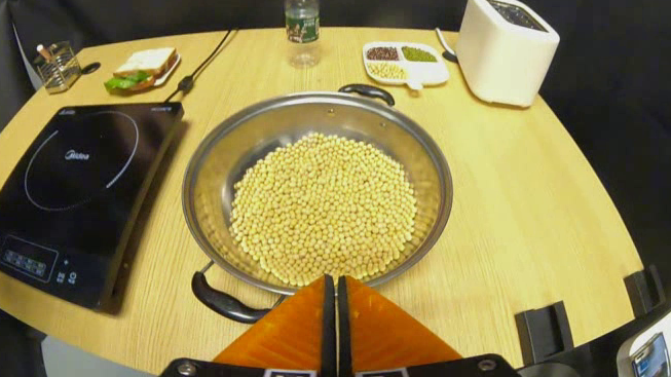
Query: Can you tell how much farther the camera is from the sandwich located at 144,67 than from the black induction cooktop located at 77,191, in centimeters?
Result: 19.9 centimeters.
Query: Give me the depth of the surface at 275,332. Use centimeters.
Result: 10.9 centimeters.
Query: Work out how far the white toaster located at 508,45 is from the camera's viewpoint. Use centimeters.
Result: 41.0 centimeters.
